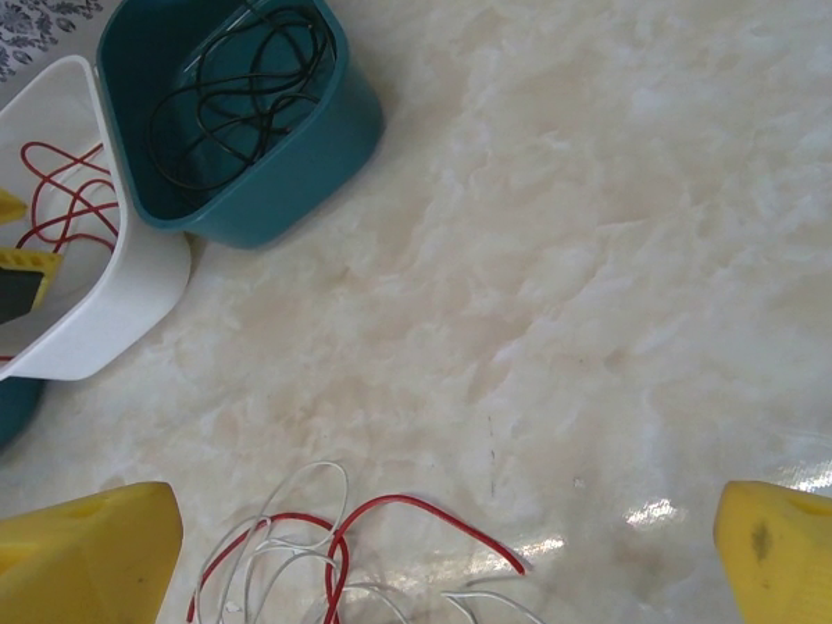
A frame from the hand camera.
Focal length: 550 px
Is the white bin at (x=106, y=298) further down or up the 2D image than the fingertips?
Up.

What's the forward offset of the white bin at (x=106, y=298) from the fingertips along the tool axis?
22.9 cm.

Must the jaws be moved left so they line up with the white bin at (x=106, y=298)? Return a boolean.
True

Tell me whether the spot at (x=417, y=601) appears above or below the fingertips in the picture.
Below.

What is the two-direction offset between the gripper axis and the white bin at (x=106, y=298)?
20.4 cm left and 6.7 cm down.

